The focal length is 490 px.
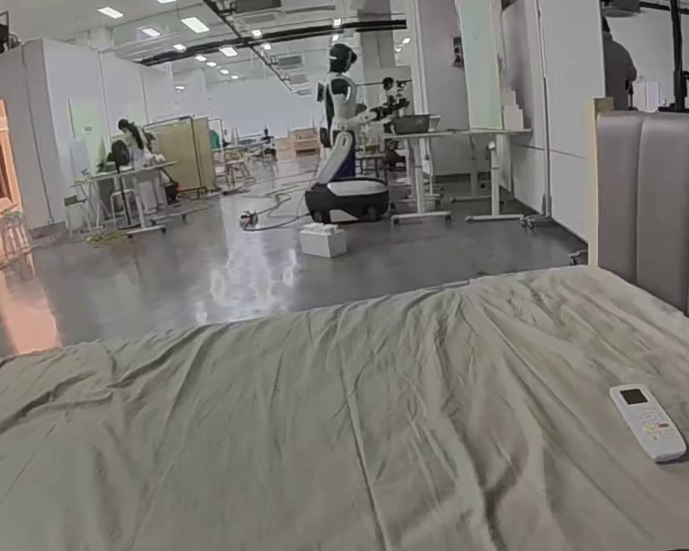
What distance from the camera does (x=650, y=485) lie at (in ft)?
1.299

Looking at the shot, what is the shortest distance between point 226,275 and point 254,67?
4533 mm

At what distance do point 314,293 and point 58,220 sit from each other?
539.6 cm

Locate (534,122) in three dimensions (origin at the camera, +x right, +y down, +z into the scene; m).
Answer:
(1.415, -1.182, 3.396)

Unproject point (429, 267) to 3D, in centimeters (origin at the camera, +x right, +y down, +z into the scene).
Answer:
(50.0, -5.2, 284.4)

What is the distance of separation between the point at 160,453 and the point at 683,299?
2.842 ft

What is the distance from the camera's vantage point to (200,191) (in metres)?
6.862

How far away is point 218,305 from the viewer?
9.108 feet

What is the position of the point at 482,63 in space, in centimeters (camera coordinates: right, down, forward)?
(113.6, -181.3, 378.2)

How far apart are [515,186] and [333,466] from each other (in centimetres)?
402.3

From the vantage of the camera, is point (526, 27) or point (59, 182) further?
point (59, 182)

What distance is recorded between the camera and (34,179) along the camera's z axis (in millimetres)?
6099

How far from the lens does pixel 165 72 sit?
6.681 meters

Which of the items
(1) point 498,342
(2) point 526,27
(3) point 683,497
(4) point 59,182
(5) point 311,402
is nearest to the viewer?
(3) point 683,497

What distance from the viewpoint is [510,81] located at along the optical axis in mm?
3697

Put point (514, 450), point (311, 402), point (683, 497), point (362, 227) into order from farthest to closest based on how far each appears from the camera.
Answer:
point (362, 227) > point (311, 402) > point (514, 450) > point (683, 497)

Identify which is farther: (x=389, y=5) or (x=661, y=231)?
(x=389, y=5)

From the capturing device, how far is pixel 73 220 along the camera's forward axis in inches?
242.62

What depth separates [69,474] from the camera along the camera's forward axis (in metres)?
0.538

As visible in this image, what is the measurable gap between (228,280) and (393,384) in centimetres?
267.0

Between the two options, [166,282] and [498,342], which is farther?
[166,282]

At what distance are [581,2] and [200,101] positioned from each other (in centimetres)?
577.5

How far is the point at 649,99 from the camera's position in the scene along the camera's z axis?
691.0cm
